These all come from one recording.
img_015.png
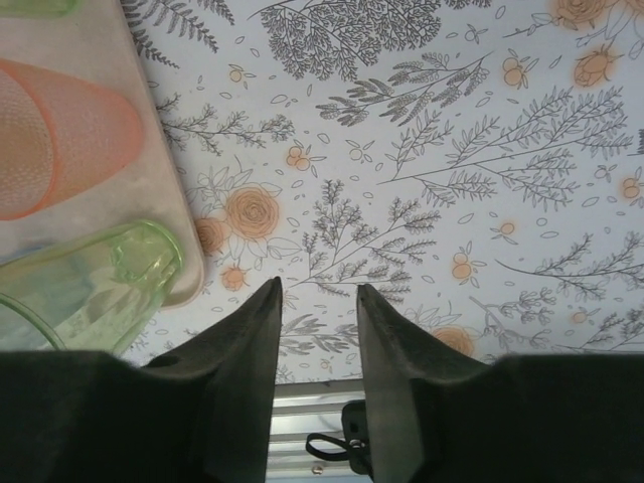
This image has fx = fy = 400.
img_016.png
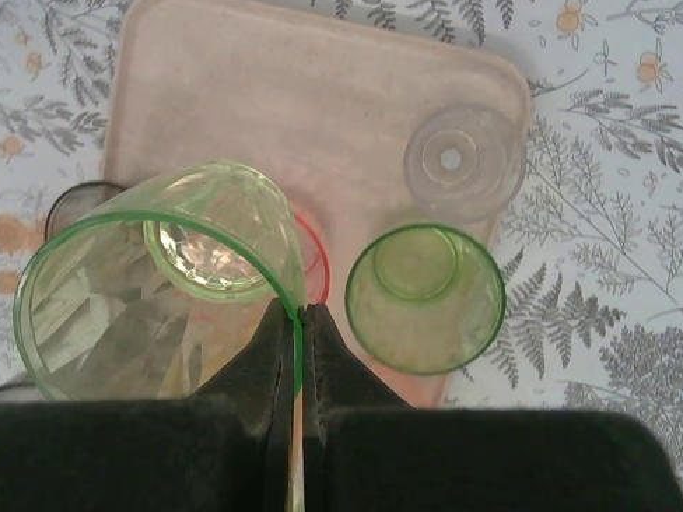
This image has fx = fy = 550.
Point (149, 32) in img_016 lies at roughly 35.8 centimeters from the camera.
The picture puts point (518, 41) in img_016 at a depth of 34.6 centimeters.
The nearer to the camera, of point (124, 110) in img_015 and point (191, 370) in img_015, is point (191, 370) in img_015.
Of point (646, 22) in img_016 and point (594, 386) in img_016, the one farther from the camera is point (594, 386) in img_016.
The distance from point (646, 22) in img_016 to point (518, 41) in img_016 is 7.4 centimeters.
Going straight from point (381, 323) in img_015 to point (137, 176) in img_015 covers 24.6 centimeters.
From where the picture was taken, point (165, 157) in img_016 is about 37.6 centimeters away.
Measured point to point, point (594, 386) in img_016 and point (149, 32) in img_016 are 38.9 centimeters apart.
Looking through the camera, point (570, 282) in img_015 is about 27.9 centimeters away.
